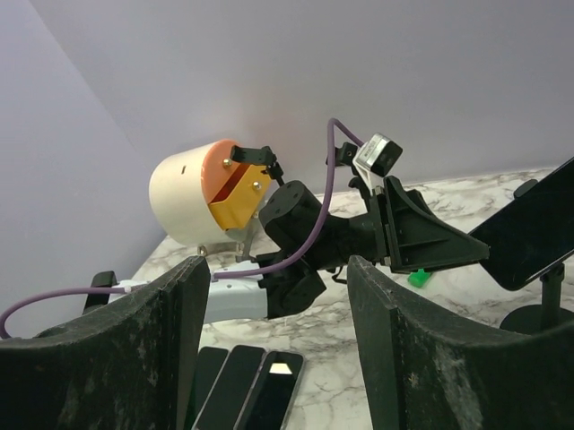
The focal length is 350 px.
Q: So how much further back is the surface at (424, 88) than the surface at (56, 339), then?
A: 64.4 cm
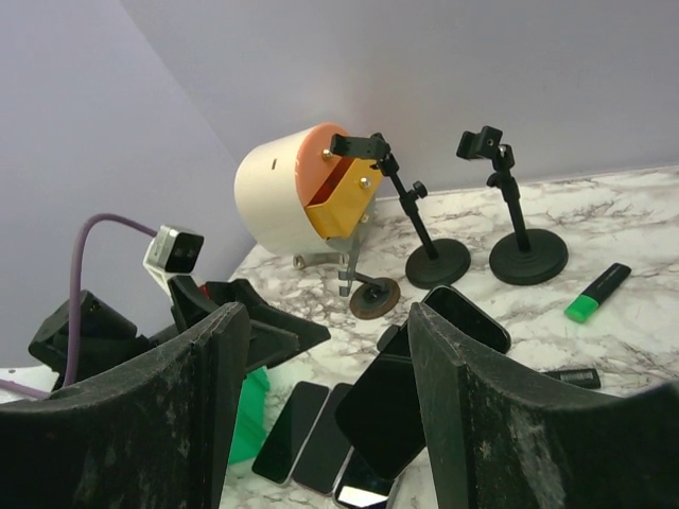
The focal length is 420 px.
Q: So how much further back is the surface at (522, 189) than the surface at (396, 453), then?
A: 46.6 cm
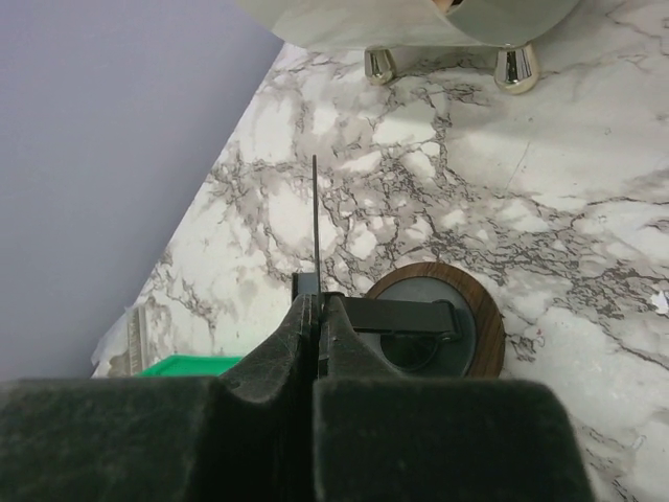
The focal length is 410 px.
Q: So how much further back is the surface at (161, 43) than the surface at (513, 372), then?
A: 27.6 cm
